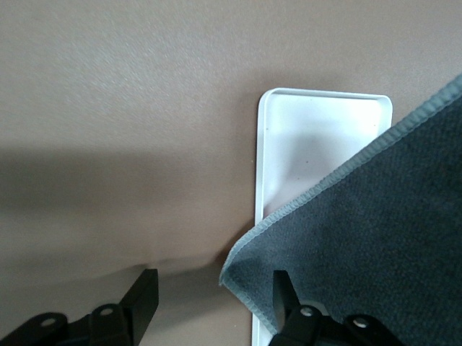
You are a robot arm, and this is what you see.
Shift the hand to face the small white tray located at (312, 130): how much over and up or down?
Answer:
Go 62mm to the right and 90mm up.
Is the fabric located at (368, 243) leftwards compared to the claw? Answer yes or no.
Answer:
no
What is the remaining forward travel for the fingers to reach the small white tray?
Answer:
Something like 27mm.
